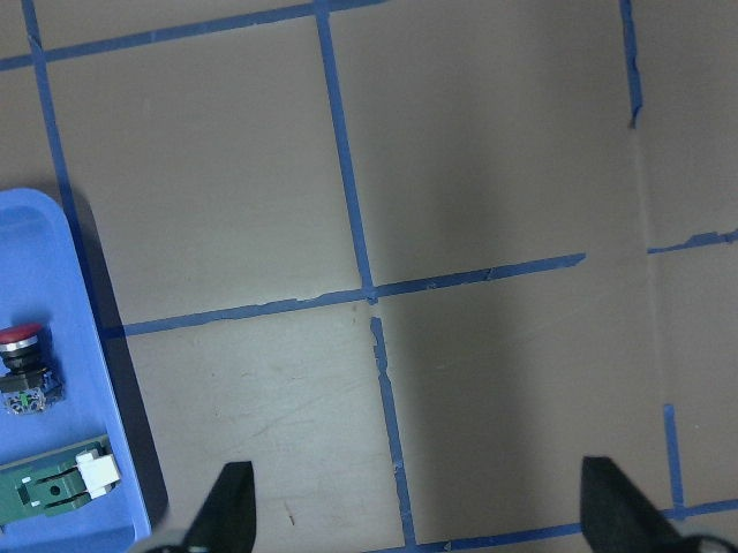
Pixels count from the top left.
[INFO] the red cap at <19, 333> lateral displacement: left by 12.0 in
